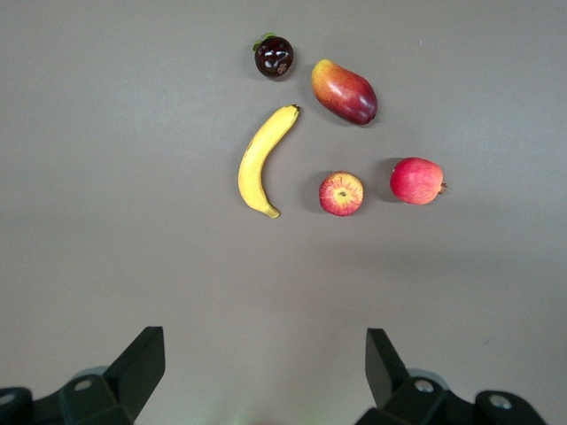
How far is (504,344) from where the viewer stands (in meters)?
0.632

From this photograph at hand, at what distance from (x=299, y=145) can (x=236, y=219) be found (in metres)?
0.172

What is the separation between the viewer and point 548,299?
610 mm

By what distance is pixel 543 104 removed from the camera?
0.551m

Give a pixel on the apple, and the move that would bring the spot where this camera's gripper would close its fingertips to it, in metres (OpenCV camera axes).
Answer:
(341, 192), offset (0.096, -0.099, 0.372)

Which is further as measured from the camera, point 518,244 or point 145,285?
point 145,285

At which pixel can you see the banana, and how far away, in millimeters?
[263,158], 566 millimeters

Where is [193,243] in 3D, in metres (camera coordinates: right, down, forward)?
(-0.172, 0.049, 0.635)

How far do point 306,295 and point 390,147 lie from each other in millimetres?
303

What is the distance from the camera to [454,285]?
2.024ft

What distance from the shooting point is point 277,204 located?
2.009ft

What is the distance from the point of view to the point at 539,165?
0.568 m

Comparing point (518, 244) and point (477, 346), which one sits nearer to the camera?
point (518, 244)

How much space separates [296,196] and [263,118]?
0.145 m

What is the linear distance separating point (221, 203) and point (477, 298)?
1.619 feet

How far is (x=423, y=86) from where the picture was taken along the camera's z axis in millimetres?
559

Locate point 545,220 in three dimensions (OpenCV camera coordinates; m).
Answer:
(0.445, 0.008, 0.585)

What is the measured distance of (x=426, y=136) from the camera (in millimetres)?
573

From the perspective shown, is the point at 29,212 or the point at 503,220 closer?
the point at 503,220
